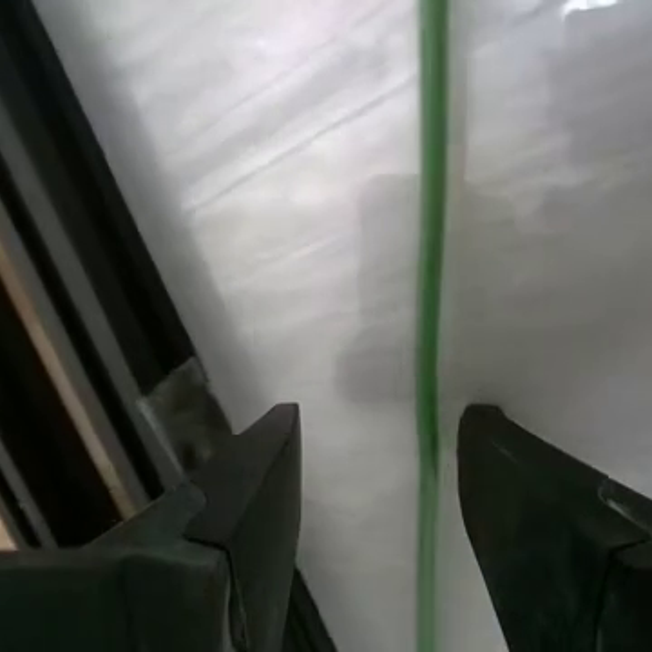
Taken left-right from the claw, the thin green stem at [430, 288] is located 0.8 cm right.
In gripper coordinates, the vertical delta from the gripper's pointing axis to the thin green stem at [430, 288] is 2.7 cm up.
